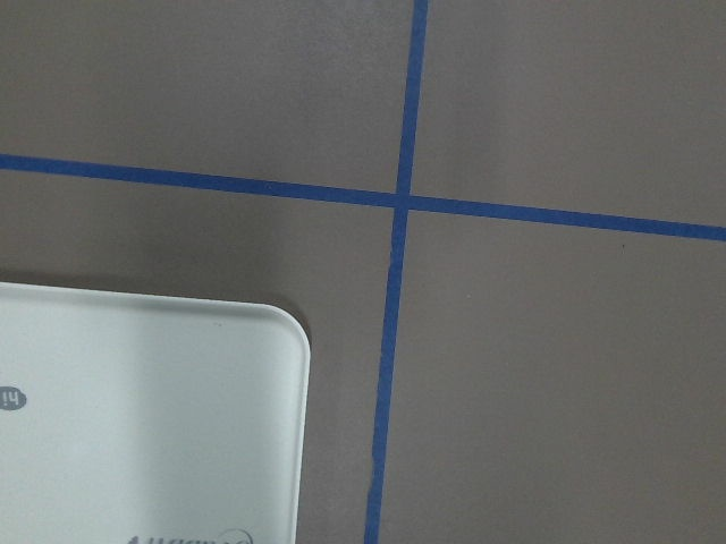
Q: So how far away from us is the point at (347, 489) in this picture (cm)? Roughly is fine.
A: It's roughly 37 centimeters from the lens.
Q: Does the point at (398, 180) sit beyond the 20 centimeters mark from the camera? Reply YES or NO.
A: YES
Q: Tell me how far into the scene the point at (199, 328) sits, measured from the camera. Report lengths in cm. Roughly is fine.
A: Roughly 36 centimeters from the viewpoint.
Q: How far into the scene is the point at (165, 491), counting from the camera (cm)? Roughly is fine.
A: Estimated at 36 centimeters.
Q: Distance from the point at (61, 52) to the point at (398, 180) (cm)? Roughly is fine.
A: approx 25 centimeters
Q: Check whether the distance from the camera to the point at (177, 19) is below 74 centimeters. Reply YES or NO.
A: YES
